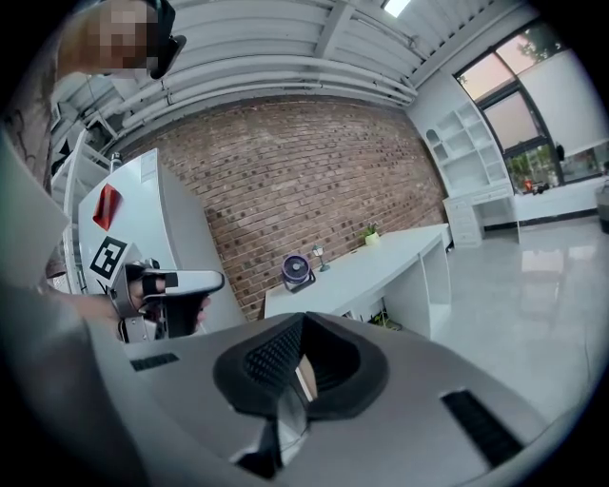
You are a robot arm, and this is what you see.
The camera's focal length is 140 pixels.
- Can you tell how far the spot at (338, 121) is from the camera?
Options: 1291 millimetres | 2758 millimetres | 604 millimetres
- 1291 millimetres
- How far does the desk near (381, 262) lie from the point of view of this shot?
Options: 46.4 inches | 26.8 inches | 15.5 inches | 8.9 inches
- 26.8 inches
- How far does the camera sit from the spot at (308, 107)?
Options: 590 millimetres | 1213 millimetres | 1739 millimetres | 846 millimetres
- 1213 millimetres
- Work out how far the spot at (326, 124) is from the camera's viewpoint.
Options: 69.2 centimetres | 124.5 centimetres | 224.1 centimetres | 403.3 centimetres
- 124.5 centimetres
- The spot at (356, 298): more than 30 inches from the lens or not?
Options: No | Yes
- No
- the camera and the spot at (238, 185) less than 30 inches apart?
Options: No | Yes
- No
